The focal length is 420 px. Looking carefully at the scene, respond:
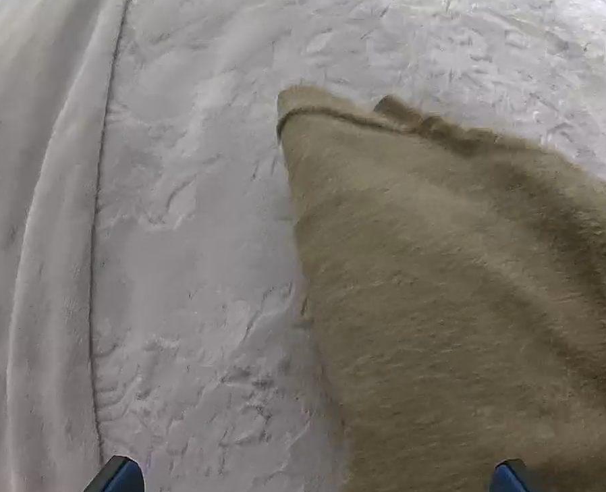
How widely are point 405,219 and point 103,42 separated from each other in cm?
31.4

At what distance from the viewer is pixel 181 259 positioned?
233mm

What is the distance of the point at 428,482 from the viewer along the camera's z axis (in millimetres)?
129

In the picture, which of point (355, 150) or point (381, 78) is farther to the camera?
point (381, 78)

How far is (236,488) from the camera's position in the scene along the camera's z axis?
0.594 feet

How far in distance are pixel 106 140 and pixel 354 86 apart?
0.590ft

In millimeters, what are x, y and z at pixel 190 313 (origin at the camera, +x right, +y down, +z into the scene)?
(-61, 35, 219)

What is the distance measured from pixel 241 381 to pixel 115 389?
0.229 ft

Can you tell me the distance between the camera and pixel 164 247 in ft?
0.776

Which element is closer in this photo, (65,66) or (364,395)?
(364,395)

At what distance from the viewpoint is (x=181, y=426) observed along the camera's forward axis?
0.193 m

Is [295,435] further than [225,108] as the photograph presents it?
No

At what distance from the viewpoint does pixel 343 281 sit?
17.2 centimetres

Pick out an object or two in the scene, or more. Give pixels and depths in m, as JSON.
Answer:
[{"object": "lilac bedspread", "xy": [209, 164], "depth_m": 0.258}, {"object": "brown fuzzy garment", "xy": [471, 311], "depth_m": 0.157}]

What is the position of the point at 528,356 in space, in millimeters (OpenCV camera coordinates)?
(94, 42, 150)

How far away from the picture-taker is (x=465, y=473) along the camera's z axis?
127mm

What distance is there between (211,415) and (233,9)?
331mm

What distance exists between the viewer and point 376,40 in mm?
312
